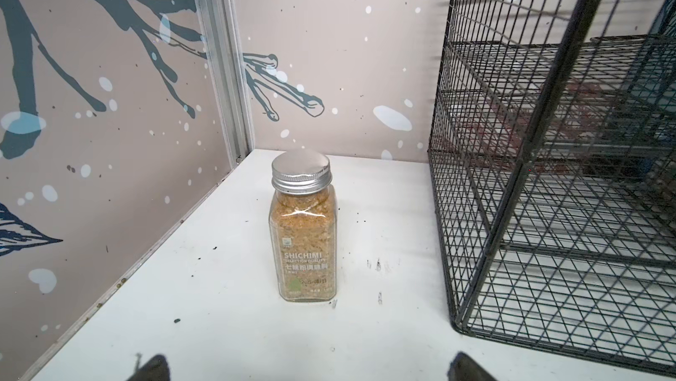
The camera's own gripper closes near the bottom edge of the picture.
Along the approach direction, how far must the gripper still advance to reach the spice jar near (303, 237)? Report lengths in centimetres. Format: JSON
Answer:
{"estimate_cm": 11.3}
